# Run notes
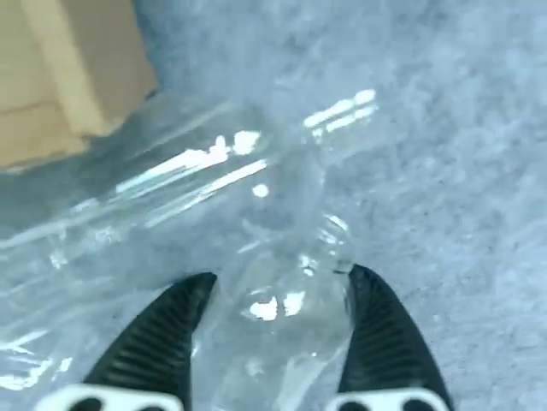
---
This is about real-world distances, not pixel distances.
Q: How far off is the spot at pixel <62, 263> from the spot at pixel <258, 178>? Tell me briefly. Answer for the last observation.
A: About 74 mm, straight-line.
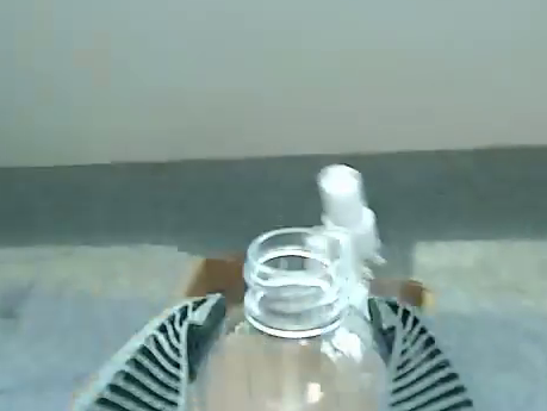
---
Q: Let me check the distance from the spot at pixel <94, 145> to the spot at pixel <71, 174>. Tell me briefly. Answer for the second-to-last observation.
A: approx 12 mm
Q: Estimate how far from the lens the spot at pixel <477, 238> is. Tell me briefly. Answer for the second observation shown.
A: I'd estimate 380 mm.
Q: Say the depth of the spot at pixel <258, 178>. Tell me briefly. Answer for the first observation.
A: 115 mm from the camera.
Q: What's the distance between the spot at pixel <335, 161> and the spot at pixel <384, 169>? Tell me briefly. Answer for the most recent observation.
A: I get 46 mm.
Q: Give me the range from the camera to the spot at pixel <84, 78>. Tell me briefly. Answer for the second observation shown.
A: Close to 475 mm.
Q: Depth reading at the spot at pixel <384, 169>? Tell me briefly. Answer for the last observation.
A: Maybe 455 mm.
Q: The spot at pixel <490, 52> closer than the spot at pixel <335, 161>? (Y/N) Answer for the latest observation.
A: Y
